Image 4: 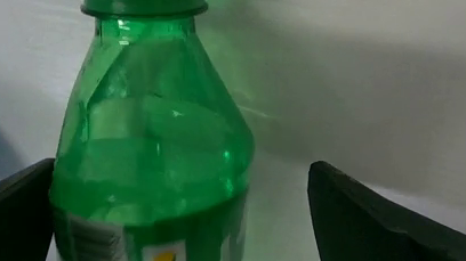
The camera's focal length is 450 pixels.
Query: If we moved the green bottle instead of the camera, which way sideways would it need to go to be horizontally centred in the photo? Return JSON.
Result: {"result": "right"}
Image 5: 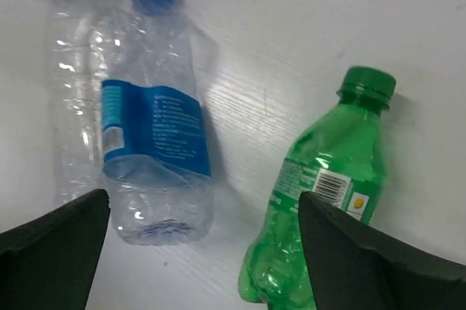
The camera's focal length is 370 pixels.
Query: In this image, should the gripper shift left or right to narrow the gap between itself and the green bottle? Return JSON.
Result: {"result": "right"}
